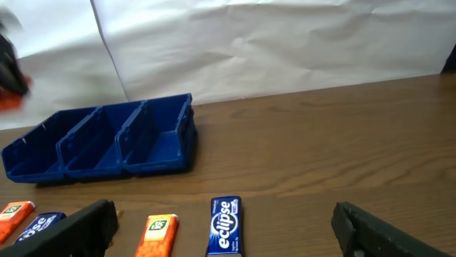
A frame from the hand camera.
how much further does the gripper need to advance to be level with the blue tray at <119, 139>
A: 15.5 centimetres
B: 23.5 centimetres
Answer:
B: 23.5 centimetres
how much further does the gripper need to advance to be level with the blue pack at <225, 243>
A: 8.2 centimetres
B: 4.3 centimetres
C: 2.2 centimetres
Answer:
A: 8.2 centimetres
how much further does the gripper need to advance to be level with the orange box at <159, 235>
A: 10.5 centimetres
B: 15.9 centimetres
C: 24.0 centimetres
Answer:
A: 10.5 centimetres
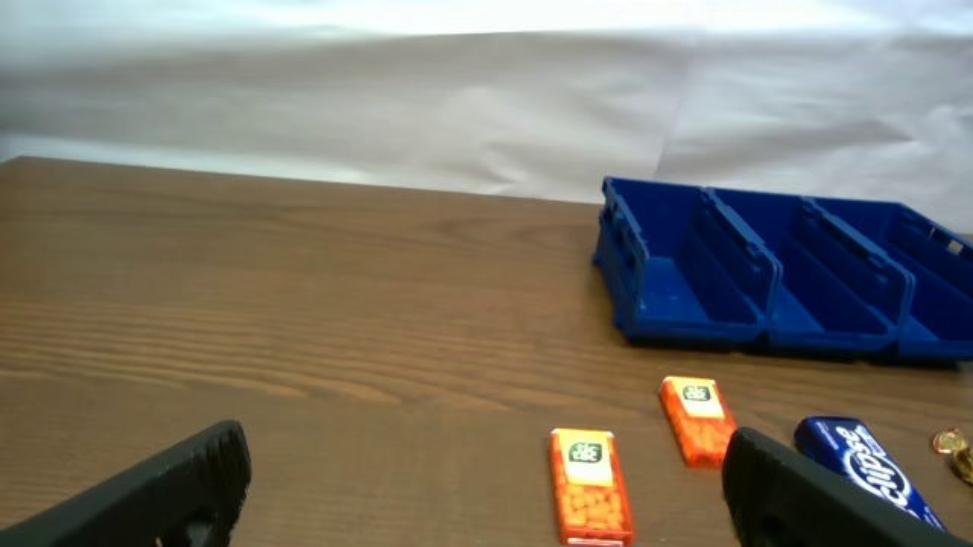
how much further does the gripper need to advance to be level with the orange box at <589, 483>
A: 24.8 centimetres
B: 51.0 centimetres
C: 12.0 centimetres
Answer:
C: 12.0 centimetres
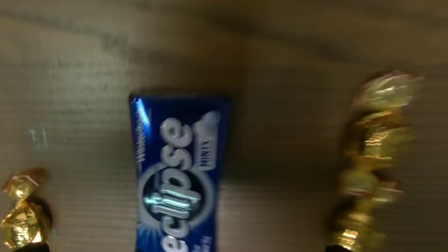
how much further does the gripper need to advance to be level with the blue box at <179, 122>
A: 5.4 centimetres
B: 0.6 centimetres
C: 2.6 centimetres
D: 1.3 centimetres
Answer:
C: 2.6 centimetres
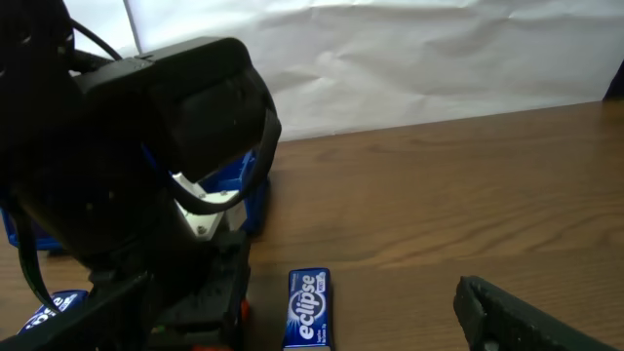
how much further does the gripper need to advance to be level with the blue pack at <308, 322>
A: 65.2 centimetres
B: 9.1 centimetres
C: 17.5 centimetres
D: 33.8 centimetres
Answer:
B: 9.1 centimetres
